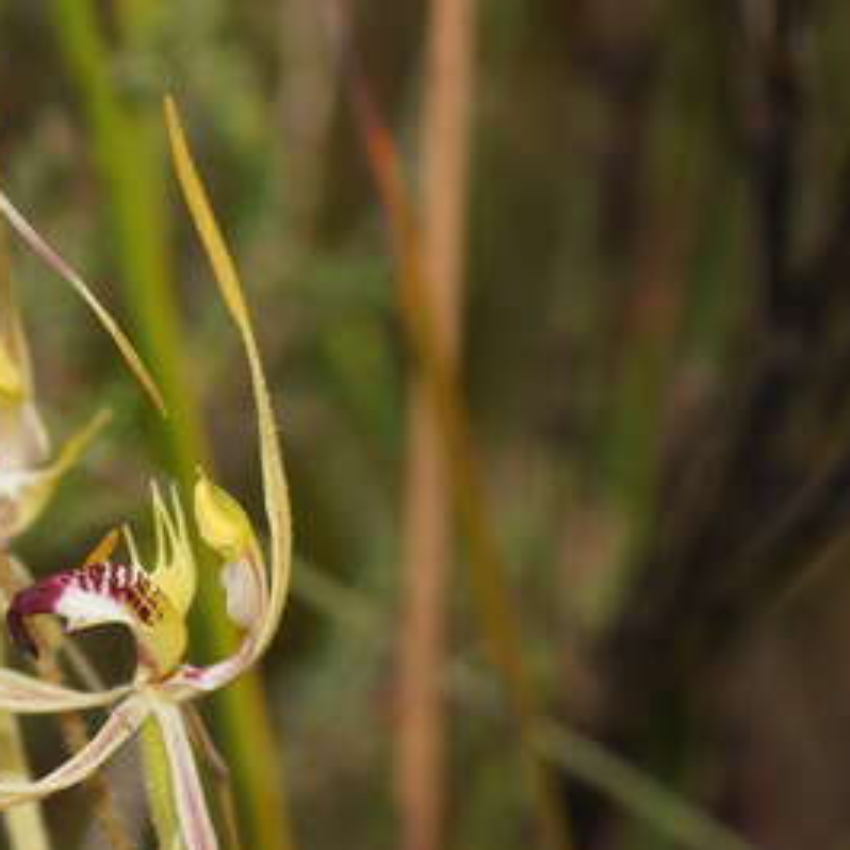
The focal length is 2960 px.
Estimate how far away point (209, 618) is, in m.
0.27
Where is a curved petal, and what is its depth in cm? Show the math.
Pixel: (260, 388)
Edge pixels: (170, 100), (273, 637)
Span in the image = √((273 − 170)² + (637 − 100)²) = 547 px
Physical span ≈ 4.2 cm
Distance = focal length × physical span / span in the image = 2960 × 4.2 / 547 = 22.7 cm
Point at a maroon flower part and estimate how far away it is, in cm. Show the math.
Pixel: (87, 599)
Edge pixels: (7, 611), (161, 592)
Span in the image = √((161 − 7)² + (611 − 592)²) = 155 px
Physical span ≈ 1.2 cm
Distance = focal length × physical span / span in the image = 2960 × 1.2 / 155 = 22.9 cm
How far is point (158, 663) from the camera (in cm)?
23.3
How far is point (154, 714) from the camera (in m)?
0.23
